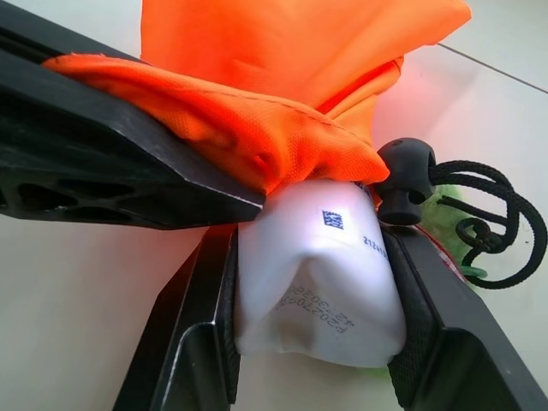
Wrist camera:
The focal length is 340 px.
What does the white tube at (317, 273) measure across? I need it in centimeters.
Roughly 3 cm.
